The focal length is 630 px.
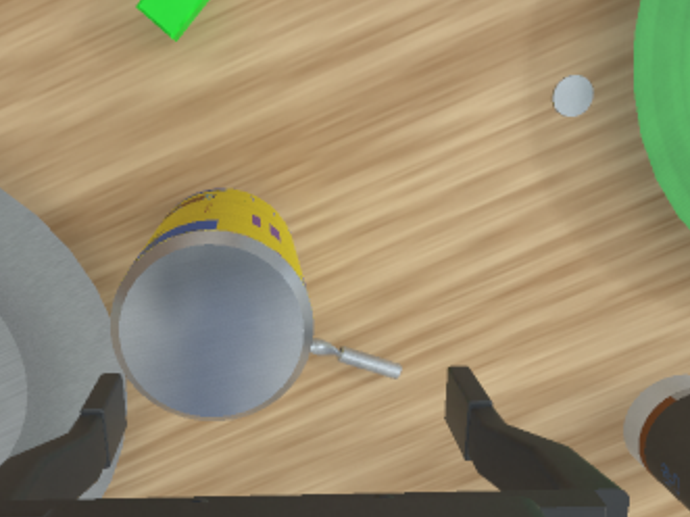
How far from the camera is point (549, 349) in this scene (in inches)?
14.43

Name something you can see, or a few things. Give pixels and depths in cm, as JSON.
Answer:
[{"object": "coin", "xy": [572, 96], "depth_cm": 33.0}, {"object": "can", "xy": [213, 309], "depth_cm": 21.8}]

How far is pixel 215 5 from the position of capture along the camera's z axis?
0.294 metres

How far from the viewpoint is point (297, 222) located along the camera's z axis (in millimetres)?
327

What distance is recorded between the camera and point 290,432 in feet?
1.171

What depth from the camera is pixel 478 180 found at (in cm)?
33.6

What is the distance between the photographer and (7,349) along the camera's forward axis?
0.317 meters

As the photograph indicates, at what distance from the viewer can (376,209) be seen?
0.331 meters

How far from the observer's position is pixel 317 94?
0.312 metres
